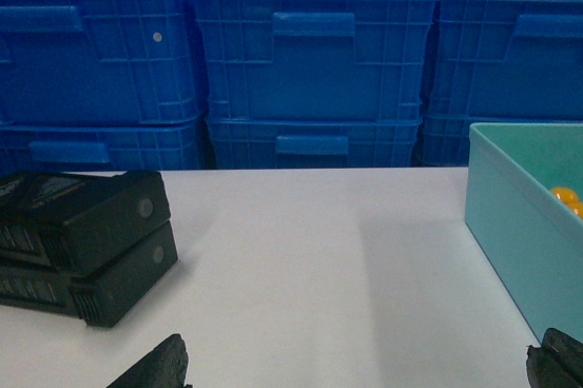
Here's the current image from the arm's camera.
The blue box at pixel (549, 243) is located twenty-one centimetres from the end effector's fingertips.
